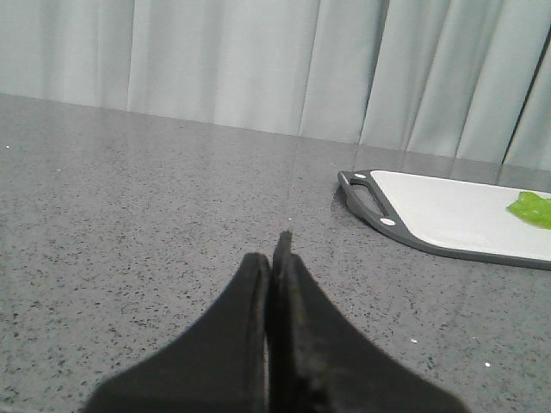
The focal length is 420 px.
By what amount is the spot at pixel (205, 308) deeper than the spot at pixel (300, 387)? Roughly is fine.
204 millimetres.
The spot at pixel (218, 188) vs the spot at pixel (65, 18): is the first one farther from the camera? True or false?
False.
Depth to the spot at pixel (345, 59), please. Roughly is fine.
740 millimetres.
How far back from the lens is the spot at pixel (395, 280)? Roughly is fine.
337 millimetres.
